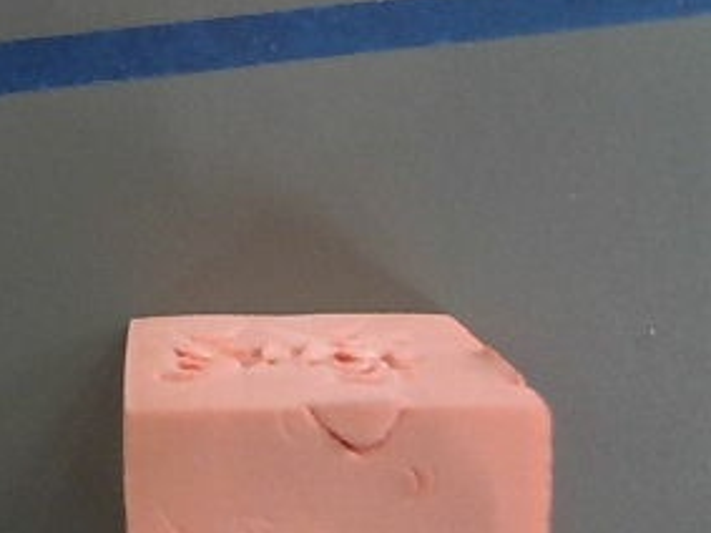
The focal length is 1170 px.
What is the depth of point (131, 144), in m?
0.218
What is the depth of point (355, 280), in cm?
22.2
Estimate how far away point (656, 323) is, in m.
0.227
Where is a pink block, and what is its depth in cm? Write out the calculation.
Pixel: (342, 471)
Endpoints: (126, 505), (548, 505)
Span in pixels = 548 − 126 = 422 px
True span ≈ 5.9 cm
Depth = focal length × true span / span in pixels = 1170 × 5.9 / 422 = 16.4 cm
